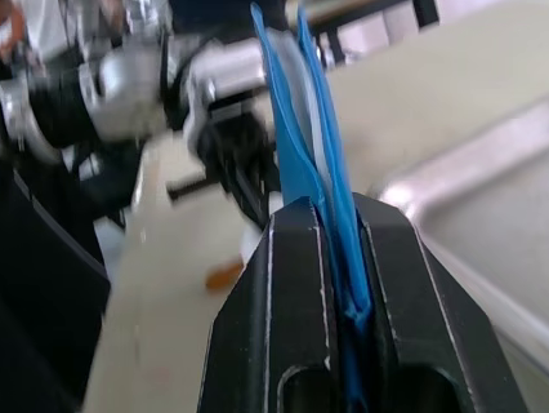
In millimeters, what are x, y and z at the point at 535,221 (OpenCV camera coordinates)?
(147, 8, 283)

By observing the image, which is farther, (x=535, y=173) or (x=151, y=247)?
(x=151, y=247)

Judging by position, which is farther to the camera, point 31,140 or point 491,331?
point 31,140

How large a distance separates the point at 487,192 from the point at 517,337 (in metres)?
0.126

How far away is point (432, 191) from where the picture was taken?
1.087ft

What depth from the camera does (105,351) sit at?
328 millimetres

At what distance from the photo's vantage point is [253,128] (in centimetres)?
31.7

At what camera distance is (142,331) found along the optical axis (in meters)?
0.332

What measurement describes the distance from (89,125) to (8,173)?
7.8 centimetres

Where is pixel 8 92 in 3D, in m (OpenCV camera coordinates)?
(-0.213, -0.091, 0.398)

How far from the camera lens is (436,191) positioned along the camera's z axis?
331 millimetres

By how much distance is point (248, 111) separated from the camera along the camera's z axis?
32.0cm

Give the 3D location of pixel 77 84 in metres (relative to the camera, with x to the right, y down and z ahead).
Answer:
(-0.151, -0.093, 0.381)

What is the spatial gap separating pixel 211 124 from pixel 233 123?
0.045 ft

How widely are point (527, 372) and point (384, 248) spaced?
0.166m

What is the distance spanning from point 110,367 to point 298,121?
0.847 feet

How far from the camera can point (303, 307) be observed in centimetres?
6.3

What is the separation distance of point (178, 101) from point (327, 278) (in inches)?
12.71

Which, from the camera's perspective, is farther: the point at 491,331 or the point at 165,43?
the point at 165,43

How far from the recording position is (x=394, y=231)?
74mm

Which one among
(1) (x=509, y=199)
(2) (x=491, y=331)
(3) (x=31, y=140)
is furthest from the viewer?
(3) (x=31, y=140)

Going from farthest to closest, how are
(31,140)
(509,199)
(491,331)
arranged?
1. (31,140)
2. (509,199)
3. (491,331)

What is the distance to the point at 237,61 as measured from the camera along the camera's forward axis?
1.070 feet
